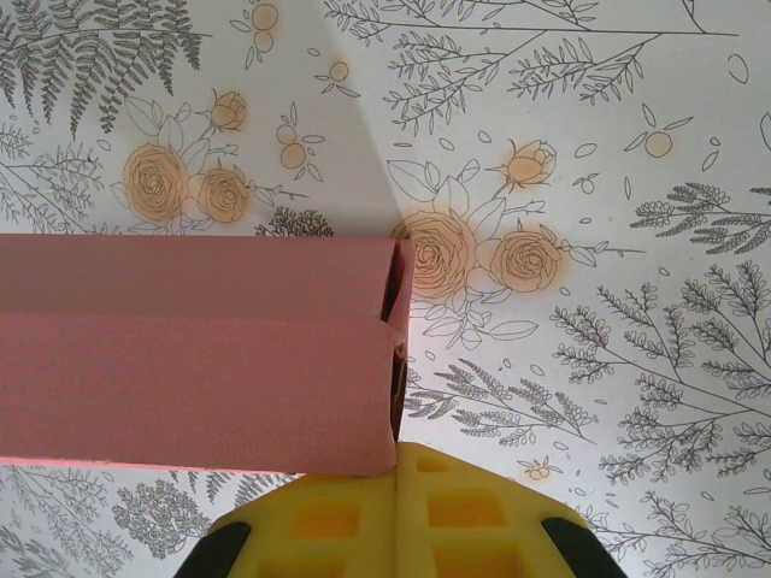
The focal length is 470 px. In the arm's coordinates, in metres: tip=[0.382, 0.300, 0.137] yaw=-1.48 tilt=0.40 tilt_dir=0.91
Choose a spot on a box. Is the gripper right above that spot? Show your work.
Box: pixel (249, 354)
Spot straight below the gripper: (471, 323)
Gap right in the image ≈ -0.022 m
Gap up in the image ≈ 0.027 m, after correcting for the viewing angle (in raw pixels, the point is below the landing spot)
Image right, in the arm's axes = (cos(yaw), sin(yaw)) = (cos(-1.48), sin(-1.48)) = (0.091, -0.996)
Image up, in the arm's axes = (-sin(yaw), cos(yaw)) = (0.996, 0.091)
Move = gap right * image right + gap up * image up = -0.022 * (0.091, -0.996) + 0.027 * (0.996, 0.091) = (0.025, 0.024) m
Target = tip + move = (0.382, 0.300) + (0.025, 0.024) = (0.407, 0.324) m
Length of the move = sqrt(0.025^2 + 0.024^2) = 0.035 m
Lined up (within 0.02 m)? 0.035 >= 0.02, so no
